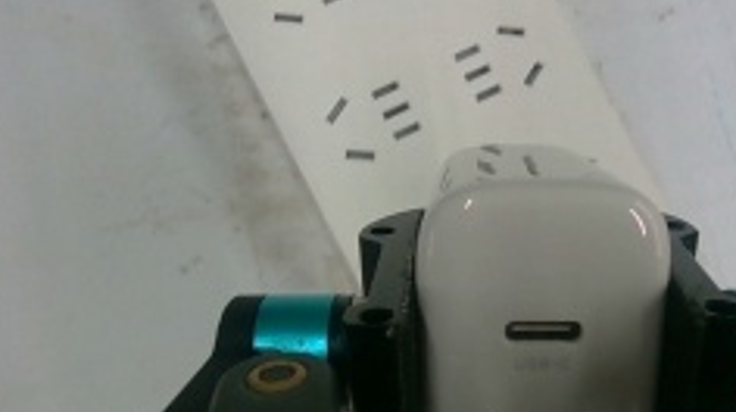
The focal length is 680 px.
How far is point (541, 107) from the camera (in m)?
0.189
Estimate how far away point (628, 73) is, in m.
0.225
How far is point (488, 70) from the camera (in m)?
0.188
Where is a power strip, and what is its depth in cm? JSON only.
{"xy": [416, 60], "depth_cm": 18.5}
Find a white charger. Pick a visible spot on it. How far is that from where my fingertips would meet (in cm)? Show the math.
Where the fingertips would meet: at (520, 344), depth ~ 11.2 cm
White charger: at (544, 241), depth ~ 9.0 cm
Forward = object depth - fingertip depth = 9.0 - 11.2 = -2.2 cm
Right of the fingertips ~ 0.1 cm
Down from the fingertips ~ -1.5 cm
Straight-line distance = sqrt(forward**2 + right**2 + down**2) = sqrt((-2.2)**2 + 0.1**2 + (-1.5)**2) = 2.7 cm
